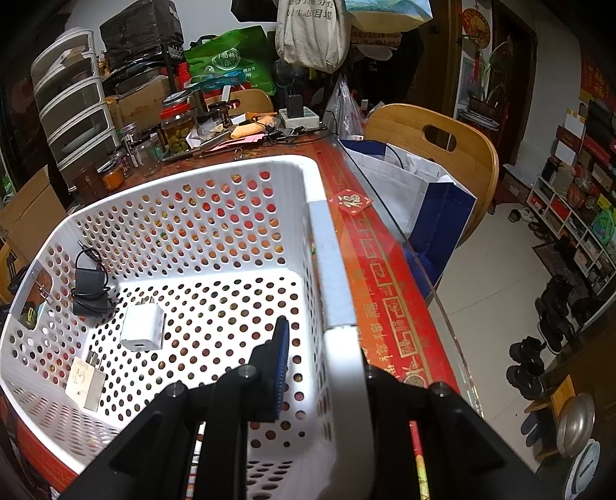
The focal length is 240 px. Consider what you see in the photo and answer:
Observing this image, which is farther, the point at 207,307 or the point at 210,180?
the point at 207,307

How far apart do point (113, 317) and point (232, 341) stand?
15.6cm

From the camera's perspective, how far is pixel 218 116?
0.559 meters

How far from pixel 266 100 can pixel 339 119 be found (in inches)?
15.39

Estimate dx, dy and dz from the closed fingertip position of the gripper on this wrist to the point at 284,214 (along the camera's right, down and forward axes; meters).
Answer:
(-0.018, -0.075, 0.052)

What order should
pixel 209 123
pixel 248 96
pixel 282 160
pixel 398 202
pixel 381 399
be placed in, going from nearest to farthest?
pixel 381 399
pixel 282 160
pixel 398 202
pixel 209 123
pixel 248 96

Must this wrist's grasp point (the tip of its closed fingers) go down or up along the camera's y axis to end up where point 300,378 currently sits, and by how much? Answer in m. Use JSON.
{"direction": "down", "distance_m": 0.050}

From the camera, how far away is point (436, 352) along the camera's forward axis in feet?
0.618

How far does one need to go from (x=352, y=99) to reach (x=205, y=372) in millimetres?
834

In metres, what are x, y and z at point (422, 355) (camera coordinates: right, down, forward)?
(0.108, 0.084, 0.189)

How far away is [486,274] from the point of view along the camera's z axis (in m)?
1.128

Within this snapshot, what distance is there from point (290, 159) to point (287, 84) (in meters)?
1.091

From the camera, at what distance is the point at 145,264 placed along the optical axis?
212 millimetres

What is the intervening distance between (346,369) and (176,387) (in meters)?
0.060

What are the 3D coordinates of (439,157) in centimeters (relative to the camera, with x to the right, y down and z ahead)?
(30.5, -24.3, 43.9)

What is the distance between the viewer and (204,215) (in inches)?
7.18

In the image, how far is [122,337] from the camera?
163 mm

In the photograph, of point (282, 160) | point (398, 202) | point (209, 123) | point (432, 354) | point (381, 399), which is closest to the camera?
point (381, 399)

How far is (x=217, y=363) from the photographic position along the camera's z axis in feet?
0.567

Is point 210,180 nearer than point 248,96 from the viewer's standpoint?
Yes

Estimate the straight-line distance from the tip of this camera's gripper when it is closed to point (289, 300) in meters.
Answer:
0.078

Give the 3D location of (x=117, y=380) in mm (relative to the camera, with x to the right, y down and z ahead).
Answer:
(-182, 112, 154)

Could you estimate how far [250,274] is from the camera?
0.224m

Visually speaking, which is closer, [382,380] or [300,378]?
[382,380]

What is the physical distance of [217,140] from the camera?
0.504m

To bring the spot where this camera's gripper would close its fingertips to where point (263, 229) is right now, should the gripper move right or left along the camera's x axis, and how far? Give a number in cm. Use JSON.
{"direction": "left", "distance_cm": 3.8}

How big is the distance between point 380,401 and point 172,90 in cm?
128.2
